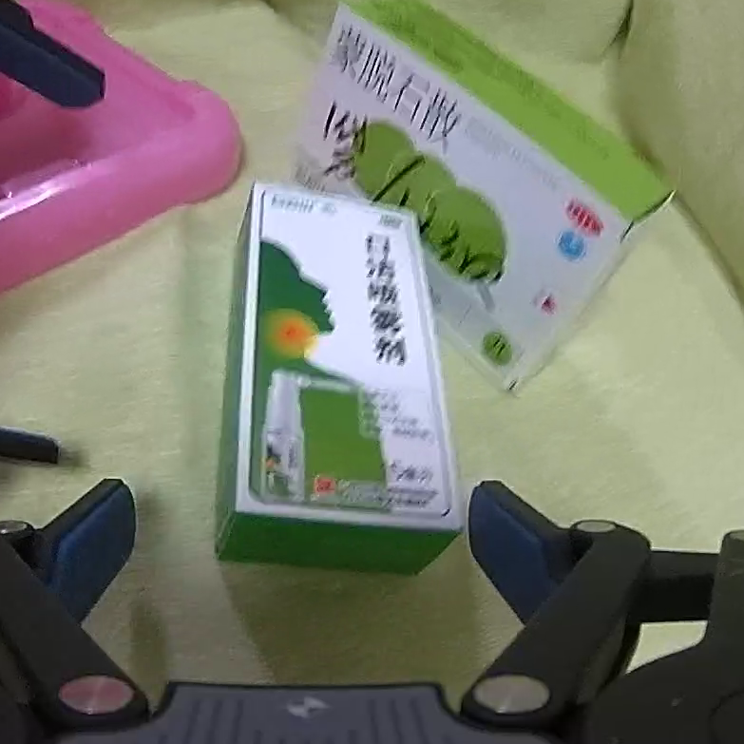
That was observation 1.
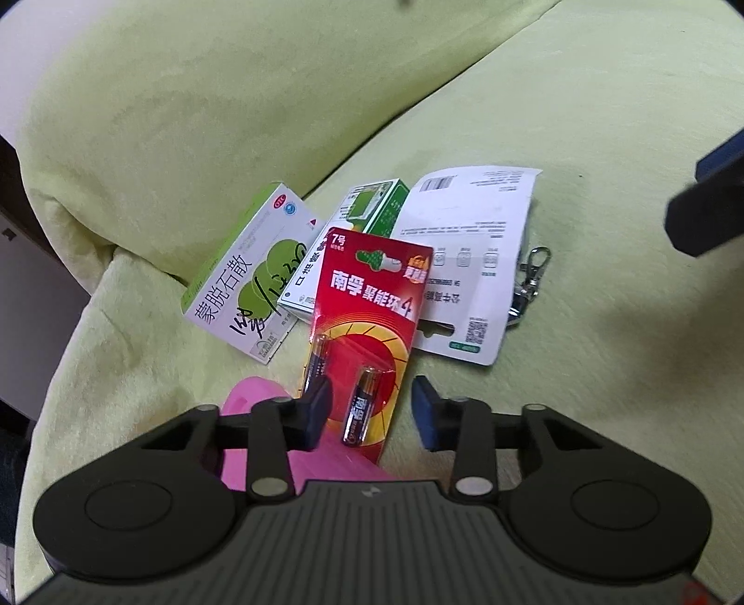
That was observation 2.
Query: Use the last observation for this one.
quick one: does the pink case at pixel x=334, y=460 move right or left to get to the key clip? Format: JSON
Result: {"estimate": "right"}
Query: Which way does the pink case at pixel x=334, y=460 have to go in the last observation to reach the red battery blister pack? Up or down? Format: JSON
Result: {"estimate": "up"}
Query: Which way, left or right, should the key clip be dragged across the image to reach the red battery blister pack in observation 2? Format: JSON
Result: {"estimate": "left"}
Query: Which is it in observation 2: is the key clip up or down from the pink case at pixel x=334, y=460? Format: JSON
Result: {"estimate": "up"}
